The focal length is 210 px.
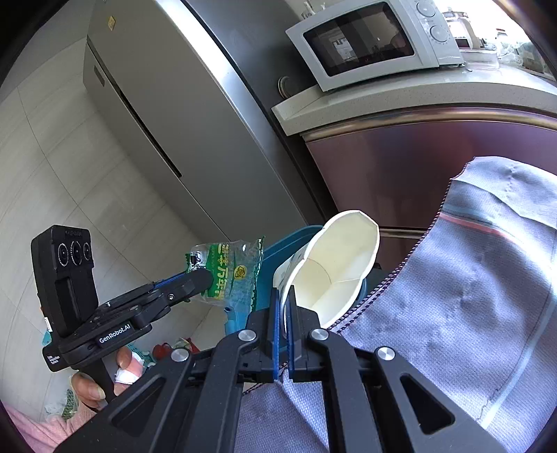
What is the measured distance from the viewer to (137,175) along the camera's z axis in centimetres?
101.4

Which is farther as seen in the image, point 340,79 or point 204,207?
point 204,207

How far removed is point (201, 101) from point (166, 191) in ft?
2.34

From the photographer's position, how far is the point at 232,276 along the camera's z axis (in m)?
0.18

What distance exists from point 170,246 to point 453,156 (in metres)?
1.39

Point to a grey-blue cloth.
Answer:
(470,314)

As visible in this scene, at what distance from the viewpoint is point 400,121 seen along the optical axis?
0.32 meters

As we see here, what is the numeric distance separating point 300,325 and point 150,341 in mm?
1500

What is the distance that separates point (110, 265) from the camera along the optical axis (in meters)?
0.93

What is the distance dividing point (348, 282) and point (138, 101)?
878mm

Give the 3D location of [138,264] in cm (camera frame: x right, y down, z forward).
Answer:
(-84.0, 13.7, 106.3)

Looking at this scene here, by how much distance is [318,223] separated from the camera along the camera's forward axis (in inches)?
25.48

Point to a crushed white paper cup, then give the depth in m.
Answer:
(334, 265), 0.149 m

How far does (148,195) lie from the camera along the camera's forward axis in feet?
3.54

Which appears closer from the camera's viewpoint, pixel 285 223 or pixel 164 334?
pixel 285 223

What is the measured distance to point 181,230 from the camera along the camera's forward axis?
124.7 cm

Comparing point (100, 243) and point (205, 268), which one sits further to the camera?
point (100, 243)

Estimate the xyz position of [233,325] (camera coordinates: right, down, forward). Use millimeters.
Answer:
(-67, 119, 280)

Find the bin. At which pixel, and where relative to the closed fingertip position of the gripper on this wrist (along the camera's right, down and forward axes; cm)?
(279, 244), offset (-0.4, -3.1, 24.5)

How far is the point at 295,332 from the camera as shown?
0.08 metres
